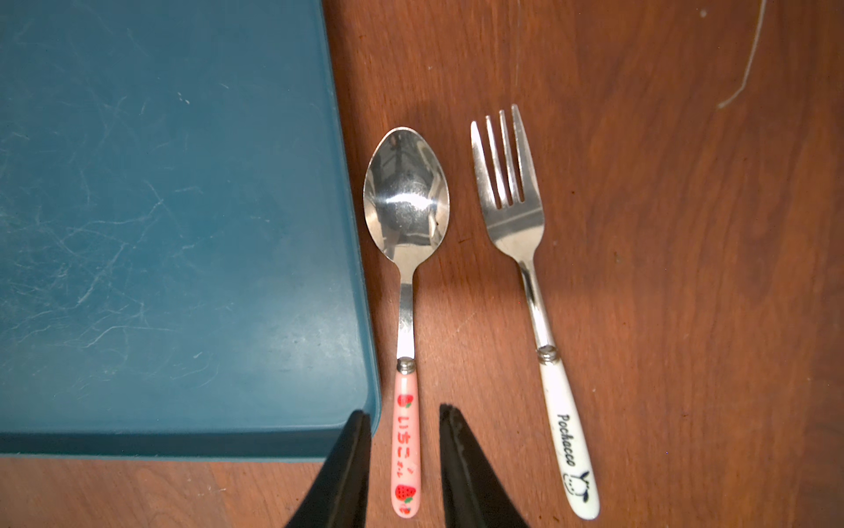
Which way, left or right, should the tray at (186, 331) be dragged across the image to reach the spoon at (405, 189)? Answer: right
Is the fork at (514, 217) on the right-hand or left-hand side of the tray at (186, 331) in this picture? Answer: right
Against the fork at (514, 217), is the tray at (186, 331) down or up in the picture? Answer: down
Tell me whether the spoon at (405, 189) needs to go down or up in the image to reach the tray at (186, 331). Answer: down
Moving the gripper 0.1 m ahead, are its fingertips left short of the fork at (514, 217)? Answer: No
